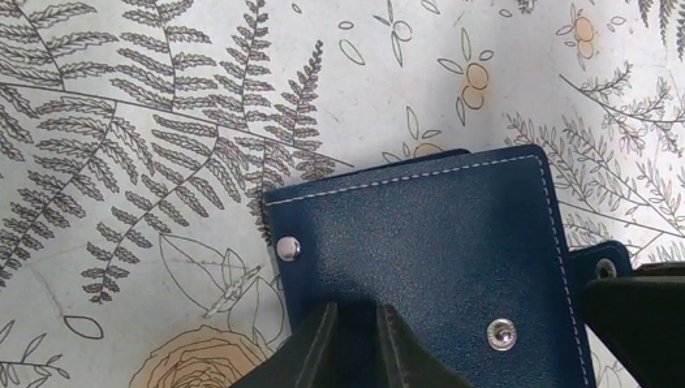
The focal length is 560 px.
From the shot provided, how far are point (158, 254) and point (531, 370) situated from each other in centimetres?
10.7

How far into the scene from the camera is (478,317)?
0.504 ft

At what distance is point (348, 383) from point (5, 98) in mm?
107

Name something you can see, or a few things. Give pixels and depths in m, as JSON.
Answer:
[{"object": "holder", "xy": [436, 241], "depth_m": 0.153}]

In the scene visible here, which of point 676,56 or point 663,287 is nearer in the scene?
point 663,287

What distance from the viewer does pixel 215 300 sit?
145mm

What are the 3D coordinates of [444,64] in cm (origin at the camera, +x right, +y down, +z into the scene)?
(3.4, -4.2, 18.8)

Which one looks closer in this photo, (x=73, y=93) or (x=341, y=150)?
(x=73, y=93)

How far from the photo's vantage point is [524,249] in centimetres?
15.6

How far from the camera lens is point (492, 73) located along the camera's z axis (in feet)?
0.647

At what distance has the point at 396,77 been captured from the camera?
0.179 metres

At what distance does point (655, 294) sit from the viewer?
13.8 cm

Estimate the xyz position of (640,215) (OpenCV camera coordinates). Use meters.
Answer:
(0.122, 0.009, 0.224)

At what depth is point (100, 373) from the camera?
0.131 m

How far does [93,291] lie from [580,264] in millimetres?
131

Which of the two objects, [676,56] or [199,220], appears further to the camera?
[676,56]

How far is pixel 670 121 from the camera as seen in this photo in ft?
0.786

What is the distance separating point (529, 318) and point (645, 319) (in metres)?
0.030
